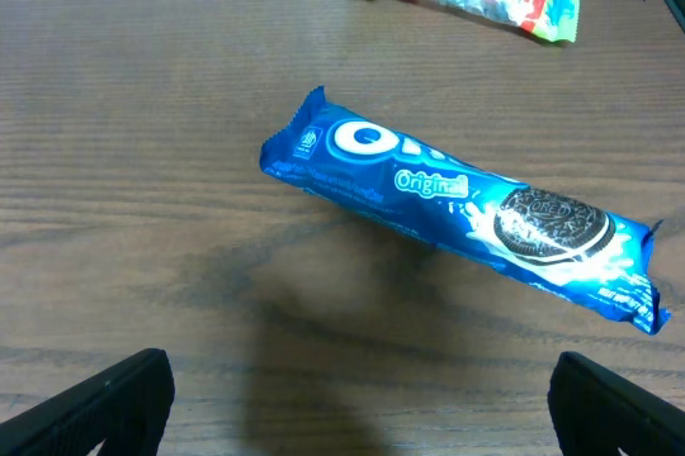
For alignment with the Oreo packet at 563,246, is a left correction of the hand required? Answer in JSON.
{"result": false}
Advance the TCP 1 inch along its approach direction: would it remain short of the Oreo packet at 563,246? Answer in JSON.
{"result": true}
